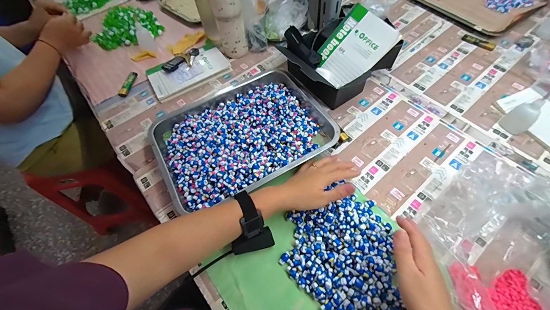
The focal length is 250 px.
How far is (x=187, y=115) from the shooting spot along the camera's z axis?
0.572 meters

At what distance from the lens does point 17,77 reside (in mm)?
681

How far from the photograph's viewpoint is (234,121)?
1.778 ft

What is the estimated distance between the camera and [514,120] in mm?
503

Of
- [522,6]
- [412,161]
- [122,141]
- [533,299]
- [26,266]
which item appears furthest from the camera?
[522,6]

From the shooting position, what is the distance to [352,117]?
57.0 centimetres

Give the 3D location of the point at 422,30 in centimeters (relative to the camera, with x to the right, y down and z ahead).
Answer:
(42.5, -35.9, 71.4)

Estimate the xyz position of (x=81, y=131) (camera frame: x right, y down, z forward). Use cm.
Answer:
(-68.1, -8.2, 87.1)

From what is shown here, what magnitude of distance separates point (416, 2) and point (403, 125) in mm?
509

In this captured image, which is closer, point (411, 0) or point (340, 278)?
point (340, 278)

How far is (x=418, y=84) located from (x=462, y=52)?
18.6 cm

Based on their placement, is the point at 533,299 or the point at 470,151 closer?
the point at 533,299

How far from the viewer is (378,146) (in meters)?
0.525

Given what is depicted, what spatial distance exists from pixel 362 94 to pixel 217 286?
0.517m

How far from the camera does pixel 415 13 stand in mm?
760

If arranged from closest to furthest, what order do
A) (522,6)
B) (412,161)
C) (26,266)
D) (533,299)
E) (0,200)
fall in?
1. (26,266)
2. (533,299)
3. (412,161)
4. (522,6)
5. (0,200)

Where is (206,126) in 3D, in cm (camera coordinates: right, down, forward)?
(-14.8, -6.2, 53.7)

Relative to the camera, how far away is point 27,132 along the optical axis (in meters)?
0.720

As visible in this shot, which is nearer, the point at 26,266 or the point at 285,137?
the point at 26,266

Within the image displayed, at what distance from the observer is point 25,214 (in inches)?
58.34

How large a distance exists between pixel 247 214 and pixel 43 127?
774 millimetres

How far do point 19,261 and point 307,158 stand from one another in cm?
39.4

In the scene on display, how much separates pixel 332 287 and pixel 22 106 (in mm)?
926
